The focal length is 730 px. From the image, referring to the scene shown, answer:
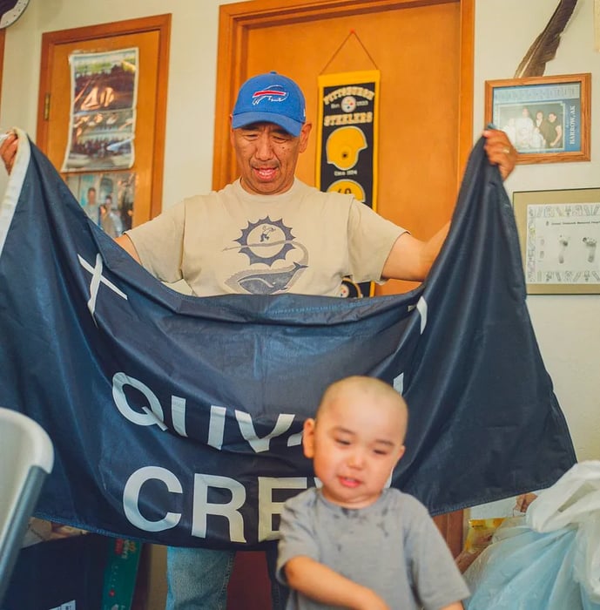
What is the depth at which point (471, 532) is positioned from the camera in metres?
2.23

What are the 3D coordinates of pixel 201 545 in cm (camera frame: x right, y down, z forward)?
(-21, 52, 157)

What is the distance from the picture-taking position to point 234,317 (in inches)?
63.7

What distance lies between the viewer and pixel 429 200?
2551 millimetres

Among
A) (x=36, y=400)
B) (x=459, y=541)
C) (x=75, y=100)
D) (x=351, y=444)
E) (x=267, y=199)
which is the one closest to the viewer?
(x=351, y=444)

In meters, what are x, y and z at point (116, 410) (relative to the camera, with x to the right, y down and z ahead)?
(-0.40, 0.23, 1.58)

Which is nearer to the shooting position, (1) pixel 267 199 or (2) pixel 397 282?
(1) pixel 267 199

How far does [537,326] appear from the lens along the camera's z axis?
2324 mm

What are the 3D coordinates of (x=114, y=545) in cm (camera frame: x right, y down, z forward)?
(-63, 81, 247)

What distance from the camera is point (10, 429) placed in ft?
3.49

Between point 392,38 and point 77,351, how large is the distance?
173 centimetres

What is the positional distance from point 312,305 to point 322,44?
4.86 feet

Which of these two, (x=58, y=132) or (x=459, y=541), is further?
(x=58, y=132)

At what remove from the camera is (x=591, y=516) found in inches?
60.9

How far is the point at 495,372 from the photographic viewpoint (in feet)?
5.08

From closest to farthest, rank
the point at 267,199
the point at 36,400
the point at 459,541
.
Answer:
the point at 36,400 → the point at 267,199 → the point at 459,541

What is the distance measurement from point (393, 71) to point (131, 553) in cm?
192

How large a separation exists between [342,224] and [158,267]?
0.49 meters

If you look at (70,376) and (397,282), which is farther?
(397,282)

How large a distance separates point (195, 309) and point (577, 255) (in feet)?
4.26

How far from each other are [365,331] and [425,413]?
22 cm

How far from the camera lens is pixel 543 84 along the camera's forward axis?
2359mm

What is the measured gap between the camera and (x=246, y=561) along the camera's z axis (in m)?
2.58
